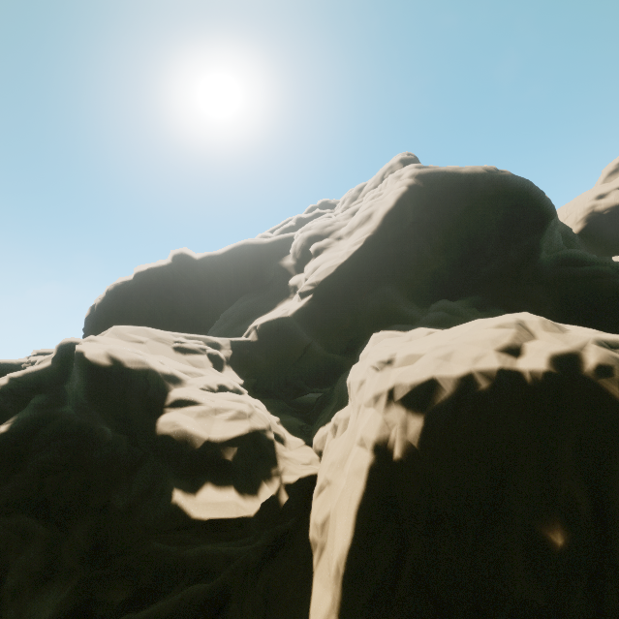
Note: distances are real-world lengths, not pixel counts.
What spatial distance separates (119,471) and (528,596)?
30.0 ft

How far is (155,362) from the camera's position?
9328 mm

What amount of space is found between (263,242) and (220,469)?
89.9 ft

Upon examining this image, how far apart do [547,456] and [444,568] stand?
10.4 ft

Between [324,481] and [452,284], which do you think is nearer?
[324,481]

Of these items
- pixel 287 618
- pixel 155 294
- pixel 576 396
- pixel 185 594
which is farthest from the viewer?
pixel 155 294

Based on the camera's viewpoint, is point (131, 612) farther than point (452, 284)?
No

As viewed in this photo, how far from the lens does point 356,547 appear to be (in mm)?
6770

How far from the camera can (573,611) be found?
5.09m

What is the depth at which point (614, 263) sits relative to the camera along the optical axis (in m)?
20.6

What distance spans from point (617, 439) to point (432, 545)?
4.40m

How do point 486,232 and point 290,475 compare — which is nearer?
point 290,475

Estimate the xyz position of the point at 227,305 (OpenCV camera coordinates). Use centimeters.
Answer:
(-879, -43, 3311)

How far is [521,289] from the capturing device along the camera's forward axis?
62.5 feet

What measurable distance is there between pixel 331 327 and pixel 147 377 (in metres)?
9.47

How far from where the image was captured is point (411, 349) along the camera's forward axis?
1051 cm

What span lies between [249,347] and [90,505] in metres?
12.0

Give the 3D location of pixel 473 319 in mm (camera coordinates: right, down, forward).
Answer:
(7604, 441, 14400)

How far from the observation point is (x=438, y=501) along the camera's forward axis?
687cm

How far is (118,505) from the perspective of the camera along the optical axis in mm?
7146

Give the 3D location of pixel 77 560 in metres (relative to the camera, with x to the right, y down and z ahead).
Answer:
(-5.46, 5.91, 7.30)

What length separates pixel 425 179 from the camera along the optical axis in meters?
24.2

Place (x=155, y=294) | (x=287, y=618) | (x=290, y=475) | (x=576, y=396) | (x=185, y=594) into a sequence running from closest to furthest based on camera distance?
(x=576, y=396), (x=287, y=618), (x=290, y=475), (x=185, y=594), (x=155, y=294)
